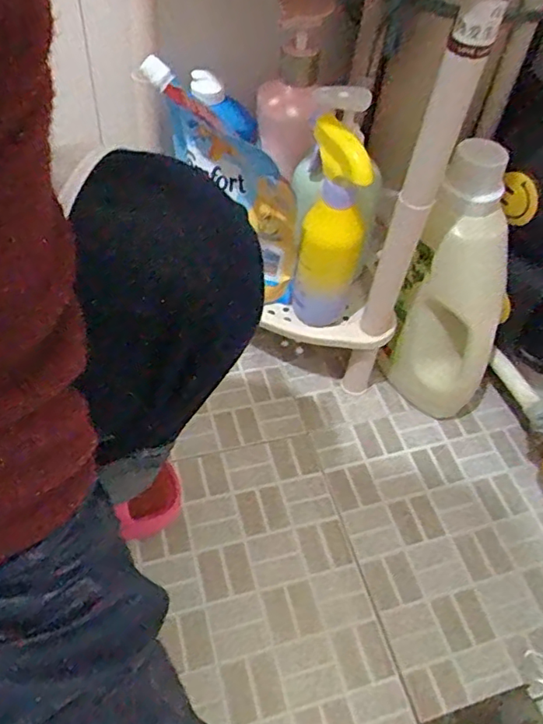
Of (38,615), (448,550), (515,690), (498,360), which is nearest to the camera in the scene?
(38,615)

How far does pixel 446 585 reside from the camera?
53.1 centimetres

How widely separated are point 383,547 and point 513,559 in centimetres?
12.8

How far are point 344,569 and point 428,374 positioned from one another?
217 millimetres

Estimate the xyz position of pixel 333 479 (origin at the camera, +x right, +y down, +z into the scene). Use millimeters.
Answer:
(65, 124, 595)

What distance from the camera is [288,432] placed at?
62.3cm

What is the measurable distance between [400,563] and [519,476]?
16.7cm

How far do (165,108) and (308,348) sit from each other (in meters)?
0.303

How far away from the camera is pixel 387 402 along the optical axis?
0.653 m

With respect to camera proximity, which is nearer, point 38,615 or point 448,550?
point 38,615

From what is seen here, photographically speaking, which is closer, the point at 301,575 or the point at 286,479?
the point at 301,575

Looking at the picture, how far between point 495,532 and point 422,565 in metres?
0.088

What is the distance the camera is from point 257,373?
671 mm

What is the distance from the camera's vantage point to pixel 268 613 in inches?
20.18

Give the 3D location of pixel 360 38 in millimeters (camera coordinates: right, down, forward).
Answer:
(88, -321, 562)

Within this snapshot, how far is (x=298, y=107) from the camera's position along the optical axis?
1.709 feet

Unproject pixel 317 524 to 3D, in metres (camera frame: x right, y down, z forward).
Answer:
(0.046, 0.161, 0.564)

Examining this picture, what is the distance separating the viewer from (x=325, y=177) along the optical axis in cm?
51.5

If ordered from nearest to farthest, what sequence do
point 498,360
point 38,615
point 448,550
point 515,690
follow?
1. point 38,615
2. point 515,690
3. point 448,550
4. point 498,360

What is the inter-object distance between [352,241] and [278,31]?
0.213 metres

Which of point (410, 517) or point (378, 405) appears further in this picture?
point (378, 405)

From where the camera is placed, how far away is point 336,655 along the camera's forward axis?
1.618 ft

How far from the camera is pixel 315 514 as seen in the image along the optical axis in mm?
572
